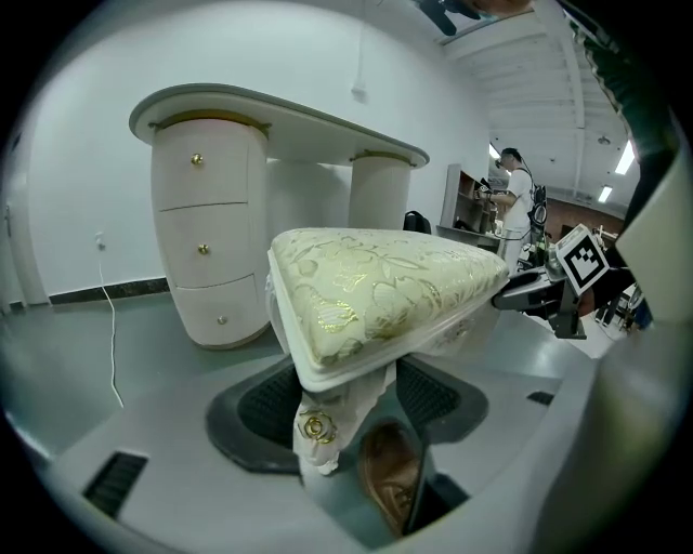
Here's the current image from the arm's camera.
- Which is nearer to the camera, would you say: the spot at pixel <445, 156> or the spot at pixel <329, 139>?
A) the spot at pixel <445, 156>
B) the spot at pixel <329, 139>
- B
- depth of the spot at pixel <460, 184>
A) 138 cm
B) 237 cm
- A
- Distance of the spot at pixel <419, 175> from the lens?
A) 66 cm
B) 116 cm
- B
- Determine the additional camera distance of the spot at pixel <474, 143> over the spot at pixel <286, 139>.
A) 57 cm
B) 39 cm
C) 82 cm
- C
